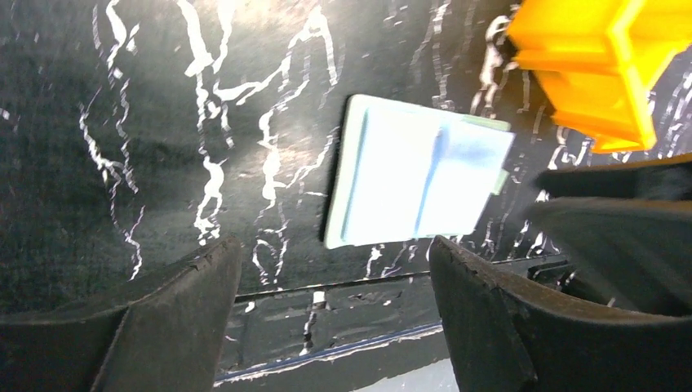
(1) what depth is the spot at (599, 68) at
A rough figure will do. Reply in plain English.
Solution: It's roughly 9 inches from the lens.
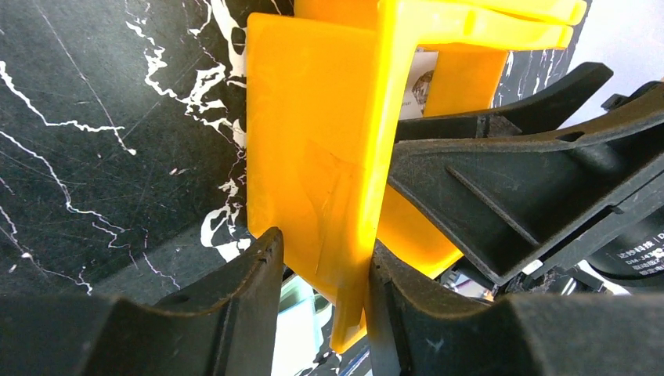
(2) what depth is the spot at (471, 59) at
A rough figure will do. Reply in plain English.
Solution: It's roughly 8 inches from the lens.
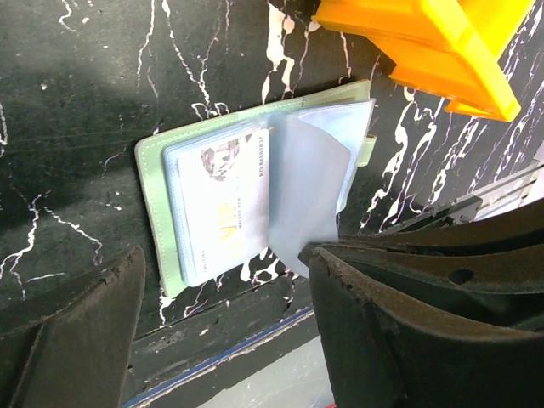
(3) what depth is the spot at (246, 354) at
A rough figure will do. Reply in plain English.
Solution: It's roughly 13 inches from the lens.
